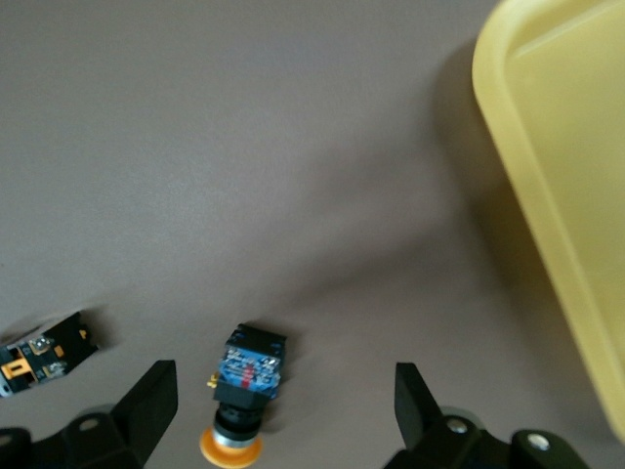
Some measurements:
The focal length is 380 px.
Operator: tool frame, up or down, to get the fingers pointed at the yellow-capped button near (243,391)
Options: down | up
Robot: down
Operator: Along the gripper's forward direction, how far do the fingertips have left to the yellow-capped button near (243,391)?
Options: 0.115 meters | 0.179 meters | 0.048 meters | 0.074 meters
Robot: 0.048 meters
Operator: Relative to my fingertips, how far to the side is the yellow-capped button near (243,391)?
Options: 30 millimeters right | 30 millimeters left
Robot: 30 millimeters left
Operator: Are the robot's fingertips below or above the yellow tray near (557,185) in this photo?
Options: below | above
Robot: below
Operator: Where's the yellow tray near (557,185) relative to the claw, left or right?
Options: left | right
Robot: right
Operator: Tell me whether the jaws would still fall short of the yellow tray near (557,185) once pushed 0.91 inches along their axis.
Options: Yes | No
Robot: Yes
